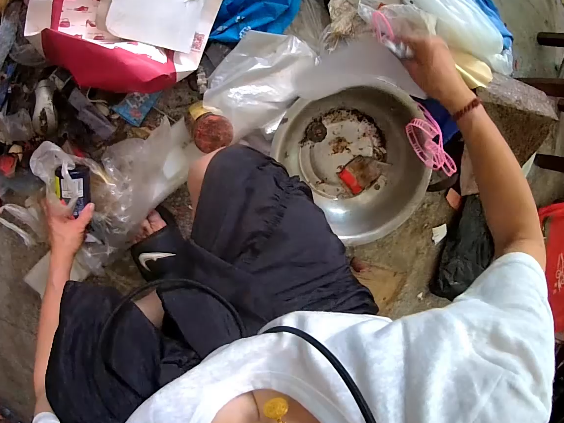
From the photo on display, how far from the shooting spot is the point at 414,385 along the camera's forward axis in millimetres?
162

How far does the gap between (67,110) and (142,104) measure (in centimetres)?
16.3

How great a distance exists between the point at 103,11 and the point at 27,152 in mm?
350

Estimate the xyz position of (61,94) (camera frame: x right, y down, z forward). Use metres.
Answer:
(-0.433, -0.228, 0.451)

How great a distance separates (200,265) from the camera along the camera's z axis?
297 mm

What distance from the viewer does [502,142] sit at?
279mm

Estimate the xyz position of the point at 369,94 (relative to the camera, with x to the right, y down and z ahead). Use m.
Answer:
(0.163, -0.210, 0.508)

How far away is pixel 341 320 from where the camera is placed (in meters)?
0.262

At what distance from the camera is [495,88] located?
519 millimetres

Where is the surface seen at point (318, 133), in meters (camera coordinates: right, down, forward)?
(0.076, -0.157, 0.604)

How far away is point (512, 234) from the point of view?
27.8cm

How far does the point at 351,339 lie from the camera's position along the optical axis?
0.222 meters

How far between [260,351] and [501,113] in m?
0.683

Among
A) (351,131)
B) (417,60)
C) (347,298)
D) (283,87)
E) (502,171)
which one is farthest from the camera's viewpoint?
(351,131)

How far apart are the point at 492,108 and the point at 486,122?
0.352 meters

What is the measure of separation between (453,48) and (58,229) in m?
0.805

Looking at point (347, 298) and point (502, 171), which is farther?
point (347, 298)

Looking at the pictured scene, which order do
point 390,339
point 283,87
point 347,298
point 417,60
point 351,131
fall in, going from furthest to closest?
point 351,131 → point 283,87 → point 347,298 → point 417,60 → point 390,339

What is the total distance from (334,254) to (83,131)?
1.704ft

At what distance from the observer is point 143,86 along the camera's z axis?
0.389 metres

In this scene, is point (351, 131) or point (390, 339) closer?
point (390, 339)

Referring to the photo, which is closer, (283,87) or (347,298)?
(347,298)

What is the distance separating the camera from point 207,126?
453 millimetres
